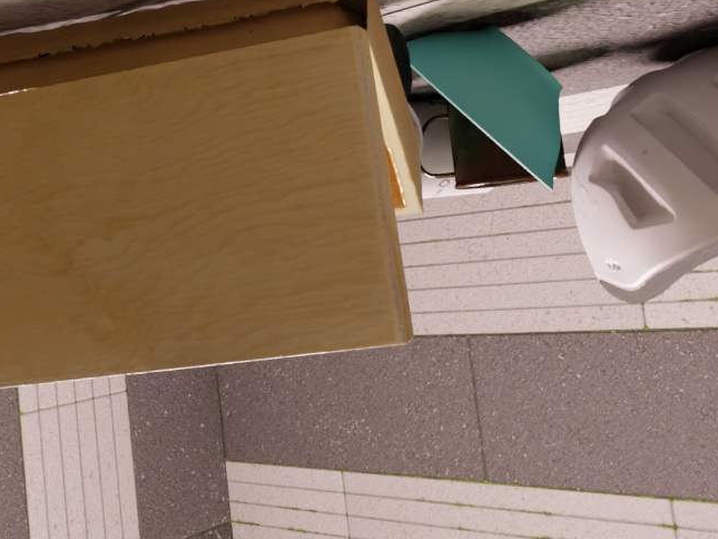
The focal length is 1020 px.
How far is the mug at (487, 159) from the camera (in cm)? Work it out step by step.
Endpoints: (418, 126), (568, 174)
Physical size ≈ 12.1 cm
Size in the image = √((568 - 418)² + (174 - 126)²) = 157 px
Distance from the camera = focal length · physical size / size in the image = 1020 · 12.1 / 157 = 78.6 cm
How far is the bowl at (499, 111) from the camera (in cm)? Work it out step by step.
Endpoints: (408, 41), (558, 168)
Physical size ≈ 11.0 cm
Size in the image = √((558 - 408)² + (168 - 41)²) = 197 px
Distance from the camera = focal length · physical size / size in the image = 1020 · 11.0 / 197 = 57.0 cm
